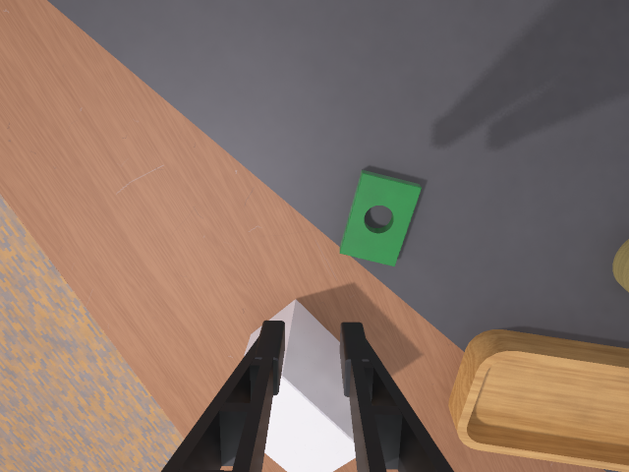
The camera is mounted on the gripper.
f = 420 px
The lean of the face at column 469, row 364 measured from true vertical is 0 degrees.
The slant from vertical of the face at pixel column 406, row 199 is 90 degrees.
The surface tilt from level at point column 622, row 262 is 87 degrees.
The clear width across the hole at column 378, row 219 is 0.8 inches.
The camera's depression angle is 69 degrees.
